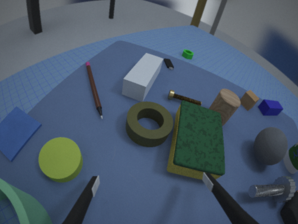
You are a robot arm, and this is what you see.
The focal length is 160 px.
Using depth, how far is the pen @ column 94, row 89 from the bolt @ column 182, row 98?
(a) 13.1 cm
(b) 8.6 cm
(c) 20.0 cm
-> a
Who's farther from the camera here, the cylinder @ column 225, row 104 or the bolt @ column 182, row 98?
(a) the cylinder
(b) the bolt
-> b
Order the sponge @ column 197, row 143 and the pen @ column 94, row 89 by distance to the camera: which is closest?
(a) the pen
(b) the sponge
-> b
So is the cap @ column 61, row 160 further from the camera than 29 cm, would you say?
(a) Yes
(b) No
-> b
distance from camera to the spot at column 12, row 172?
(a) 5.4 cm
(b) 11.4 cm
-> b
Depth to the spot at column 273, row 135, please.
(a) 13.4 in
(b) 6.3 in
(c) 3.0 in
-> b
